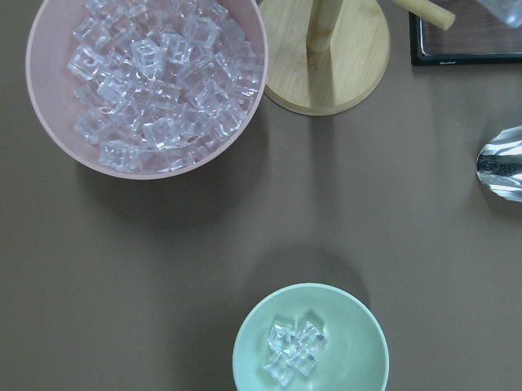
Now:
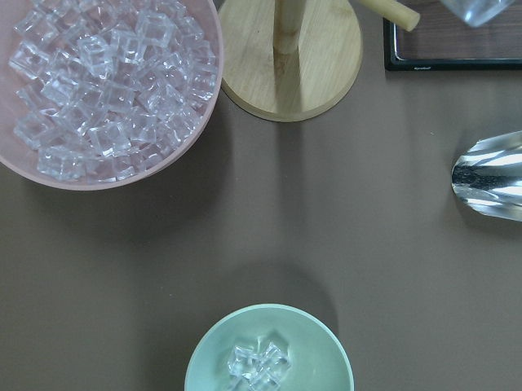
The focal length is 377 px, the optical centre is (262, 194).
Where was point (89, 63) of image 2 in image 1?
[141, 64]
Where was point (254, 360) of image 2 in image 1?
[292, 337]
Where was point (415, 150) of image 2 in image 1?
[441, 140]
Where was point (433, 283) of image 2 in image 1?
[459, 265]
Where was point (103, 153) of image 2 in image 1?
[157, 146]
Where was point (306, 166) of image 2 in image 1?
[338, 157]
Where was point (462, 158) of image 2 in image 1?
[487, 147]
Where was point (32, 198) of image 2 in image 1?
[84, 190]
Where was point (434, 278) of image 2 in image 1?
[460, 260]
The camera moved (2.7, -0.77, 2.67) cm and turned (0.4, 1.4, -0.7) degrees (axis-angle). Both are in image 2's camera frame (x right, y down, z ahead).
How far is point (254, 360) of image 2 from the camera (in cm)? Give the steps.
In image 1: (292, 337)
Lens distortion: small
With the camera's turn undone = (292, 337) rotated by (-0.4, -1.4, 0.7) degrees = (281, 340)
Parallax in x = 281 − 254 = 27 px
Pixels from centre = 281 − 262 = 19 px
Depth = (focal length × move right − pixels from centre × move ahead) ÷ parallax = (377 × 2.7 − 19 × 2.67) ÷ 27 = (1017.9 − 50.73) ÷ 27 = 967.17 ÷ 27 = 35.8 cm
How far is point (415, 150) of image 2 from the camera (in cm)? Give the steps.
In image 1: (441, 140)
Lens distortion: small
With the camera's turn undone = (441, 140) rotated by (-0.4, -1.4, 0.7) degrees = (430, 145)
Parallax in x = 430 − 415 = 15 px
Pixels from centre = 430 − 262 = 168 px
Depth = (focal length × move right − pixels from centre × move ahead) ÷ parallax = (377 × 2.7 − 168 × 2.67) ÷ 15 = (1017.9 − 448.56) ÷ 15 = 569.34 ÷ 15 = 38.0 cm
